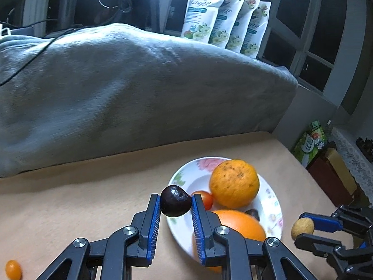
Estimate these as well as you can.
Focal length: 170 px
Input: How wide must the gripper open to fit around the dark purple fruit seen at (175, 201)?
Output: 2.4 cm
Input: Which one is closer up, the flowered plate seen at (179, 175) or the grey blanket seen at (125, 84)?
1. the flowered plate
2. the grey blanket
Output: 2.
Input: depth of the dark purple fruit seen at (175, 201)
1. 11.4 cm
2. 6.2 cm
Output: 1.
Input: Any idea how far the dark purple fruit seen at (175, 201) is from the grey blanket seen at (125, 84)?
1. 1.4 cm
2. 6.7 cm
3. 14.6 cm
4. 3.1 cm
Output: 3.
